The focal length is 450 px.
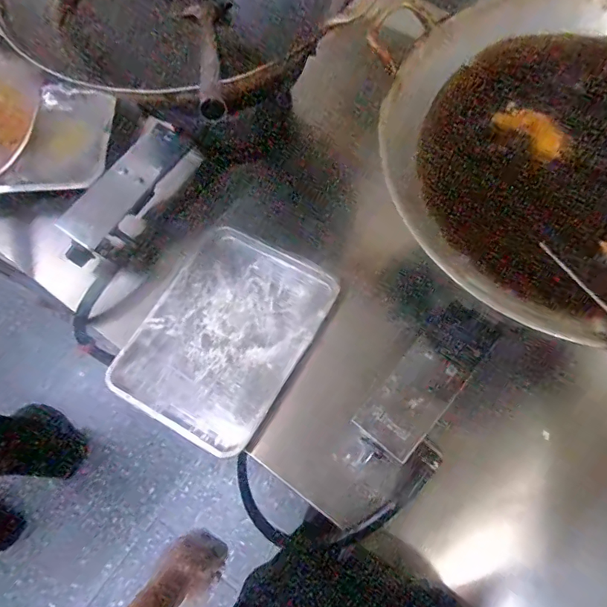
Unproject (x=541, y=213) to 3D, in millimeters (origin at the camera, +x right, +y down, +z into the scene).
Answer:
(281, -106, 530)

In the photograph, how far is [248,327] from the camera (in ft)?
2.278

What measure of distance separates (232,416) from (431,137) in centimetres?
45.3

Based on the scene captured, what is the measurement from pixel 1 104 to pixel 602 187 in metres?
1.059

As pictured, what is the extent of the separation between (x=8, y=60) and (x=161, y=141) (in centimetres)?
39.8

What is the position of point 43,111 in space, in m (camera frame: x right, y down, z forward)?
(-0.518, -0.381, 0.963)

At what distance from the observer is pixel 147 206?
803mm

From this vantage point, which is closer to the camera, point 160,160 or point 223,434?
point 223,434

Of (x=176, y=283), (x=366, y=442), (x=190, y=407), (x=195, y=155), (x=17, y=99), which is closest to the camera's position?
(x=366, y=442)

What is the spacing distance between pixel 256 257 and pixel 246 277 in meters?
0.039

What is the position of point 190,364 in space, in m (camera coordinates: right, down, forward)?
(-0.167, 0.092, 0.678)

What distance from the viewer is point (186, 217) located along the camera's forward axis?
84.3 centimetres

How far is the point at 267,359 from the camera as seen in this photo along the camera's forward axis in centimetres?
66.9

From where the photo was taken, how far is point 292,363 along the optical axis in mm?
665

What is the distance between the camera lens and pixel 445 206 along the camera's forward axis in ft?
1.763

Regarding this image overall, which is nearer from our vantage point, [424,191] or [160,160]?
[424,191]

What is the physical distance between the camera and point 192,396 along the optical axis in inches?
25.85

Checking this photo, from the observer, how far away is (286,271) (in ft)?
2.402

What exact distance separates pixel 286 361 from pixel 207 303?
0.158 m

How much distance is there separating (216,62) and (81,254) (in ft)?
1.419

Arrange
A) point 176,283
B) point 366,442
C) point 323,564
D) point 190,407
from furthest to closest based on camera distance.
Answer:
1. point 176,283
2. point 190,407
3. point 366,442
4. point 323,564

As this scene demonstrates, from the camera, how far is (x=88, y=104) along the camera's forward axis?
100.4 centimetres

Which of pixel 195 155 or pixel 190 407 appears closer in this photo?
pixel 190 407
